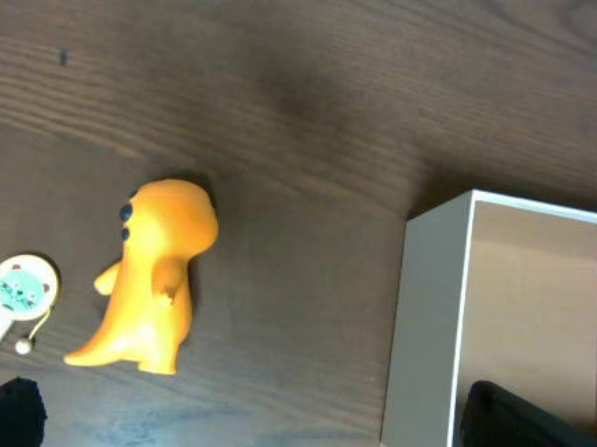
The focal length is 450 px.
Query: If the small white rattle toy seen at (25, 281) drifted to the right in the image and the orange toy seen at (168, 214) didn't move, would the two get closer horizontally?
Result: yes
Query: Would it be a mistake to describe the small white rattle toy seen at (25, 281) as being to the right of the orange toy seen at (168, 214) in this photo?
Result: yes
